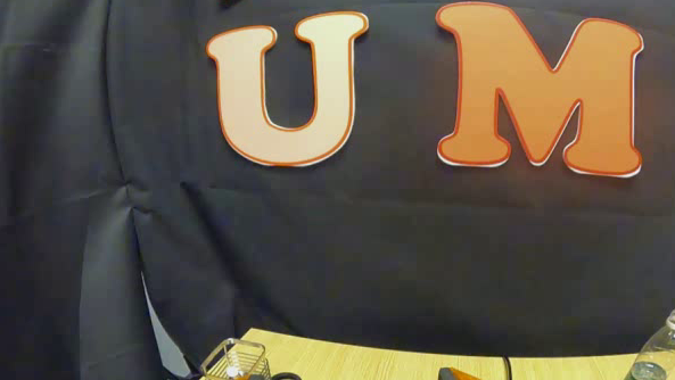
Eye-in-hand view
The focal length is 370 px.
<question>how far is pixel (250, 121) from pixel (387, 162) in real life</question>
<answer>277 mm</answer>
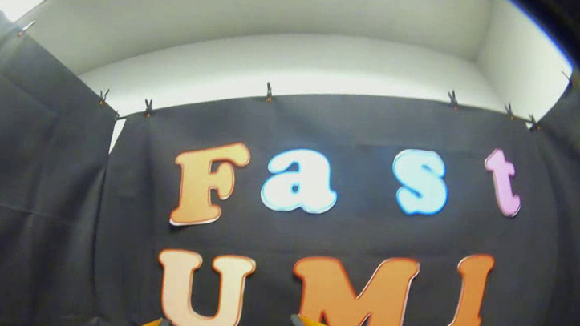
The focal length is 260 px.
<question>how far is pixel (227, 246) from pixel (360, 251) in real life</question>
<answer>409 mm</answer>
